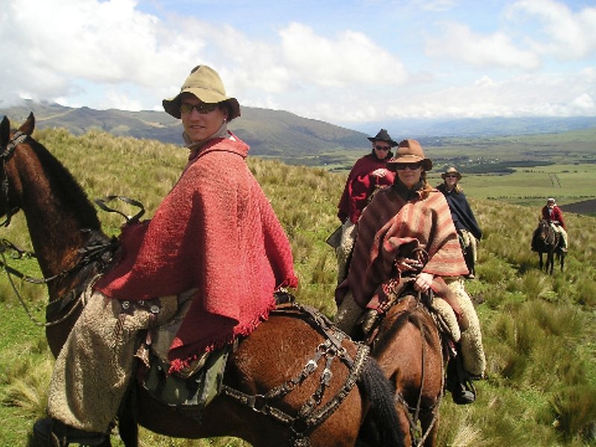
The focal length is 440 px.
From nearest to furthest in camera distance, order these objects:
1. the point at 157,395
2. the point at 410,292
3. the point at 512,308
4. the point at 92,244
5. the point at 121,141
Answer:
1. the point at 157,395
2. the point at 92,244
3. the point at 410,292
4. the point at 512,308
5. the point at 121,141

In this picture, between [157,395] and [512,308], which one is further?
[512,308]

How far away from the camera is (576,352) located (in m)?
7.63

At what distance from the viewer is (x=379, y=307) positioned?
13.9ft

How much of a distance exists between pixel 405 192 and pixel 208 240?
2872 millimetres

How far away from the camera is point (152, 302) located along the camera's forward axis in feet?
8.47

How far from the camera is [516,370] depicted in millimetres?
6660

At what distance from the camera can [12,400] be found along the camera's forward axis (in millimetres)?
4664

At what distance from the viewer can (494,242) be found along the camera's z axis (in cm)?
1474

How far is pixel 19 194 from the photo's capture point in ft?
10.7

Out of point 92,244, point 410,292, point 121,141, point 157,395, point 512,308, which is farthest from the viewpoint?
point 121,141

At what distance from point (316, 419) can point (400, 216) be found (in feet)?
8.25

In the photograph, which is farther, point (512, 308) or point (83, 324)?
point (512, 308)

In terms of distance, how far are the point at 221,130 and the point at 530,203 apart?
66904 millimetres

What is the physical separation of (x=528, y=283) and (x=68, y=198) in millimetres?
10695

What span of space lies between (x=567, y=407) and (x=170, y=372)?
537 centimetres

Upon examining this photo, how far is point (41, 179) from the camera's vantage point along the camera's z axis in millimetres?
3219

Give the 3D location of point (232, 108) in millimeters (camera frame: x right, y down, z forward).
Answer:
(-403, -703, 2705)

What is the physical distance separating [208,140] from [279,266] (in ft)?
3.17

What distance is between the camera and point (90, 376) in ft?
8.98

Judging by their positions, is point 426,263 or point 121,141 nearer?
point 426,263

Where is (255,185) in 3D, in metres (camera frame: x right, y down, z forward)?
(-0.26, -0.23, 2.65)

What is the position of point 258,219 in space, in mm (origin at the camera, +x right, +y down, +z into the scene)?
(-237, -25, 2680)
